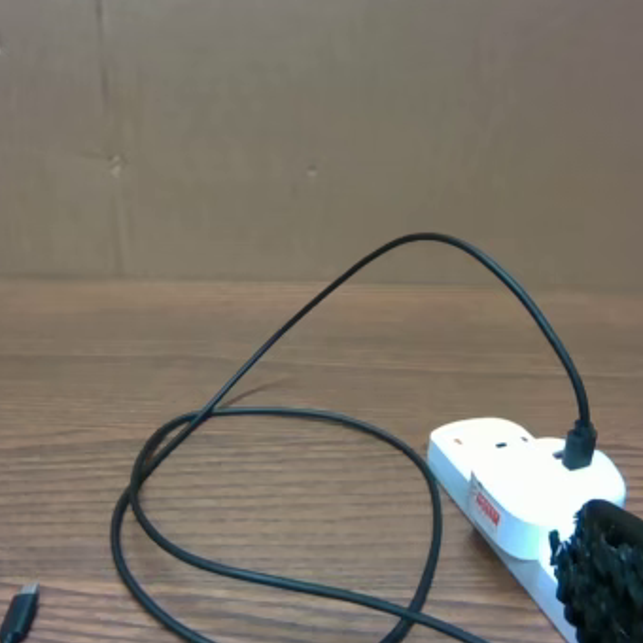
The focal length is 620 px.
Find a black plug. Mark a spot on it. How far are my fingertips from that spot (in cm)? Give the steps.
Where the fingertips would meet: pixel (275, 529), depth ~ 9.5 cm
Black plug: pixel (581, 437), depth ~ 28.6 cm
Ahead = object depth - fingertip depth = 28.6 - 9.5 = 19.1 cm
Right of the fingertips ~ 14.3 cm
Down from the fingertips ~ 2.8 cm
Distance = sqrt(ahead**2 + right**2 + down**2) = sqrt(19.1**2 + 14.3**2 + 2.8**2) = 24.0 cm
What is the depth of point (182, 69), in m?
0.555
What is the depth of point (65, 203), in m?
0.612
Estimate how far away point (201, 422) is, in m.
0.418
